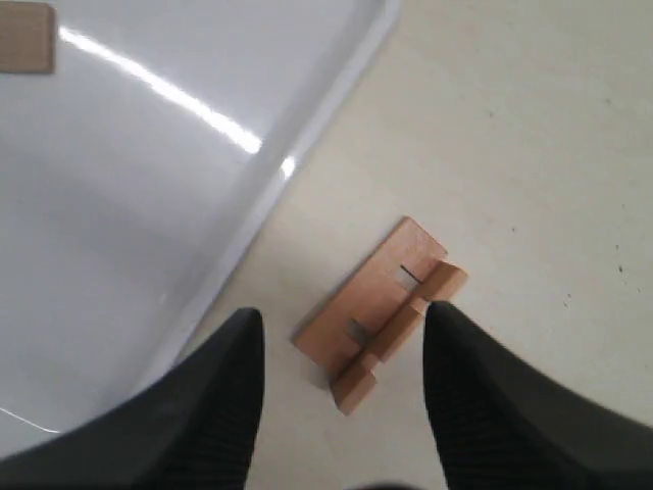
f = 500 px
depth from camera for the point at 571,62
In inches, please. about 9.2in
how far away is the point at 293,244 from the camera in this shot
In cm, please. about 21.5cm
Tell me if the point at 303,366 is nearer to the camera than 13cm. no
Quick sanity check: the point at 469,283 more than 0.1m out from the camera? yes
